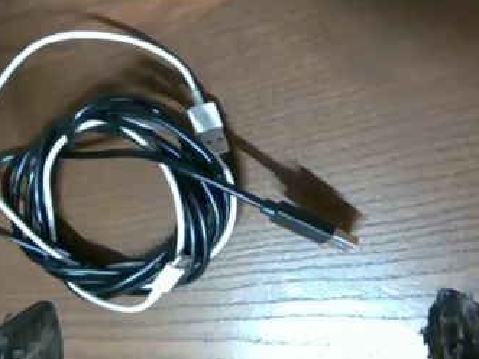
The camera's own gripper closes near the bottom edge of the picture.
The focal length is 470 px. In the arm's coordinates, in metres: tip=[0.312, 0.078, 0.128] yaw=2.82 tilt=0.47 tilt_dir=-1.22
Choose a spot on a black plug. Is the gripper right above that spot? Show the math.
Black plug: pixel (332, 227)
Where the gripper would land: (316, 236)
Offset right in the image ≈ 0.006 m
Offset up in the image ≈ 0.004 m
Image right, in the arm's axes = (cos(yaw), sin(yaw)) = (cos(2.82), sin(2.82)) = (-0.949, 0.316)
Image up, in the arm's axes = (-sin(yaw), cos(yaw)) = (-0.316, -0.949)
Move = offset right × image right + offset up × image up = 0.006 × (-0.949, 0.316) + 0.004 × (-0.316, -0.949) = (-0.007, -0.002) m
Target = tip + move = (0.312, 0.078) + (-0.007, -0.002) = (0.305, 0.076) m
Length of the move = √((-0.007)² + (-0.002)²) = 0.007 m
Lined up (within 0.02 m)? 0.007 < 0.02, so yes
